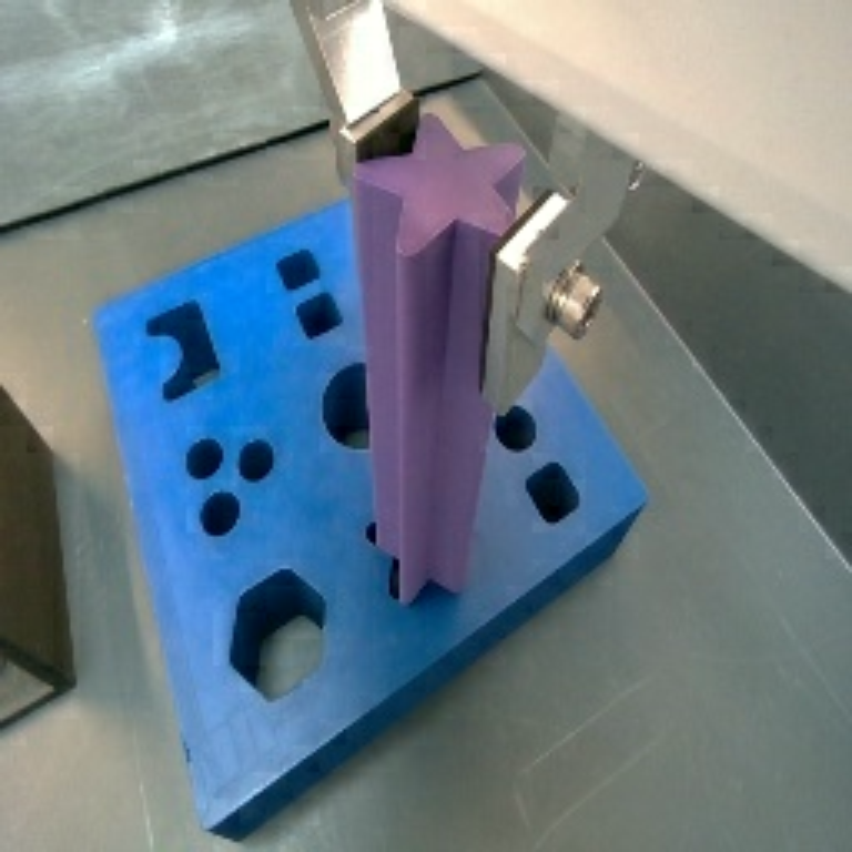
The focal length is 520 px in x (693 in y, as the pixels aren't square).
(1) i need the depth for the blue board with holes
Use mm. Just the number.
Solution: 286
